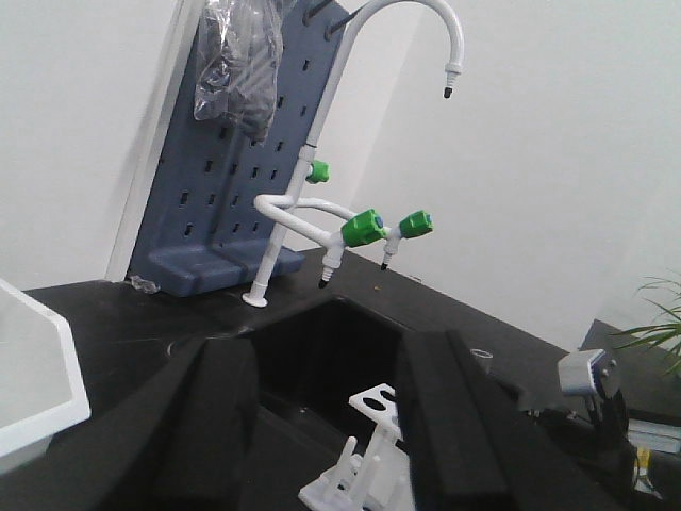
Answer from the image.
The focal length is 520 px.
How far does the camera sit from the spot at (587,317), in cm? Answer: about 130.8 cm
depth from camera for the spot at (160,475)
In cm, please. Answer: about 7.5 cm
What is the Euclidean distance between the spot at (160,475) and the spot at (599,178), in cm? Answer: about 138.7 cm
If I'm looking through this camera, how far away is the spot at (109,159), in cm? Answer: about 69.4 cm
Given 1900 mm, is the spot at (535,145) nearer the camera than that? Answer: yep
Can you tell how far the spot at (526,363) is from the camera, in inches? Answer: about 44.3 in
